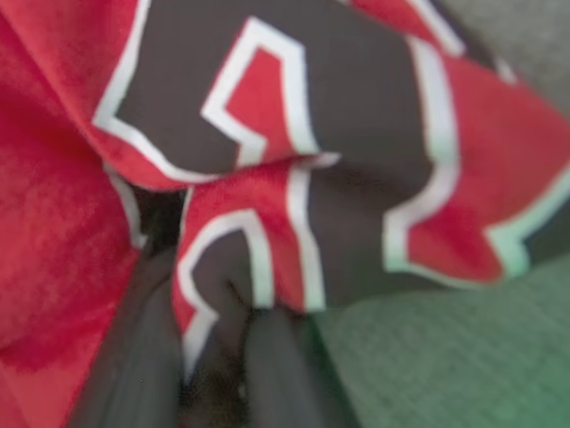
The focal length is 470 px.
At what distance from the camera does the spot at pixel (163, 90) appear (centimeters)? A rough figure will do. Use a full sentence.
From the viewpoint of this photo, the spot at pixel (163, 90) is 7 cm away.

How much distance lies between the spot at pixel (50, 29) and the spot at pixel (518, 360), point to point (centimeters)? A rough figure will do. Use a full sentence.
The spot at pixel (50, 29) and the spot at pixel (518, 360) are 9 cm apart.

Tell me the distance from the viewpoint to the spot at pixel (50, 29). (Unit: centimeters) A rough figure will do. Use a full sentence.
The camera is separated from the spot at pixel (50, 29) by 7 cm.

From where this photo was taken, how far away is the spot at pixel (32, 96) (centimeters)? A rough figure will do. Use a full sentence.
From the viewpoint of this photo, the spot at pixel (32, 96) is 8 cm away.

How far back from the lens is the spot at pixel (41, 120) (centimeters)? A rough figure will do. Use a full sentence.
The distance between the lens and the spot at pixel (41, 120) is 8 cm.

